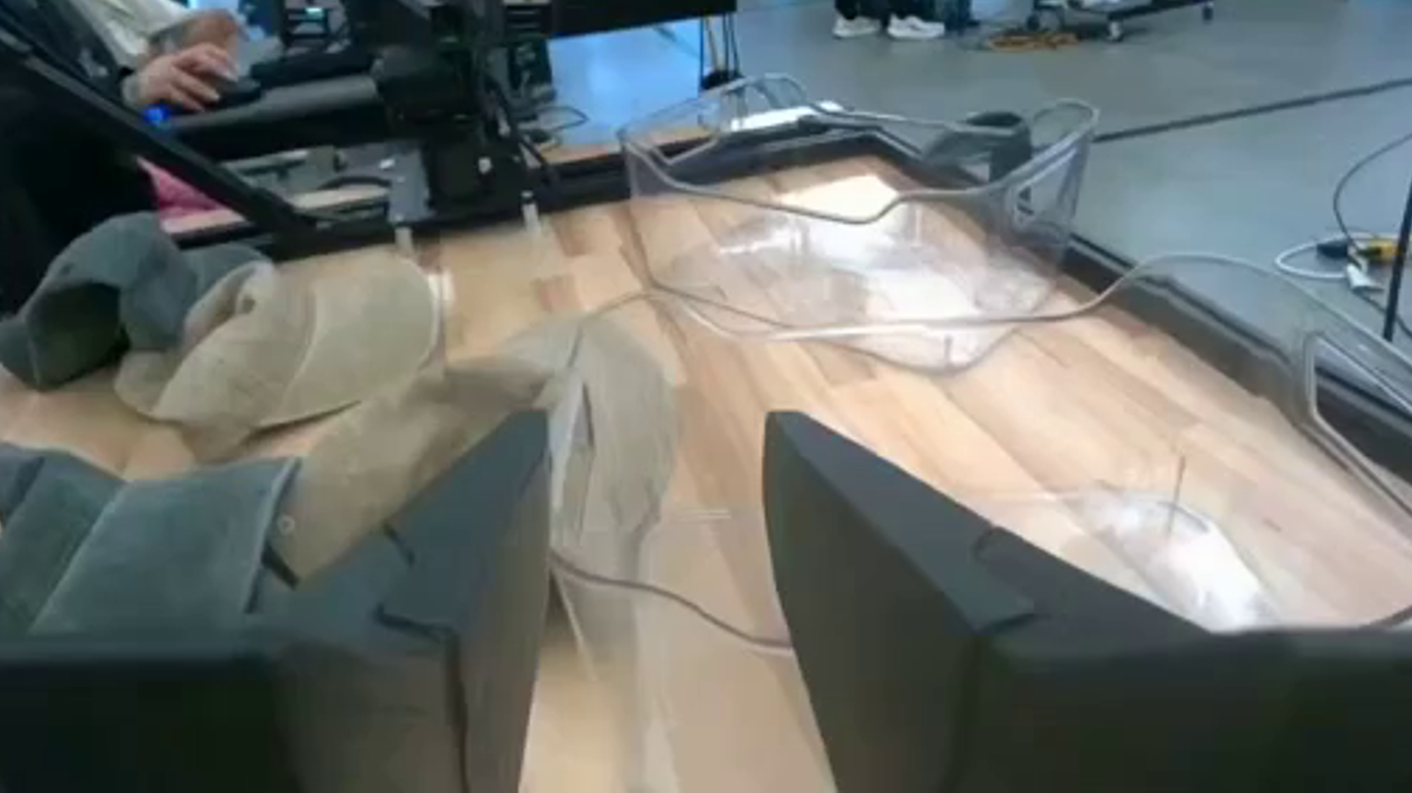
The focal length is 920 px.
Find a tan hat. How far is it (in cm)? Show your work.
Position in the image: (301, 343)
Opposite edges: (132, 406), (428, 280)
Size in the image = √((428 - 132)² + (406 - 280)²) = 322 px
True size ≈ 19.3 cm
Depth = focal length × true size / size in the image = 920 × 19.3 / 322 = 55.1 cm
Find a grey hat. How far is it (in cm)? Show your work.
Position in the image: (121, 287)
Opposite edges: (65, 250), (164, 349)
Size in the image = √((164 - 65)² + (349 - 250)²) = 140 px
True size ≈ 8.1 cm
Depth = focal length × true size / size in the image = 920 × 8.1 / 140 = 53.2 cm
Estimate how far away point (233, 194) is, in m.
0.74
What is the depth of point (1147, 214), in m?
2.51
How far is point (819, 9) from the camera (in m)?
5.19
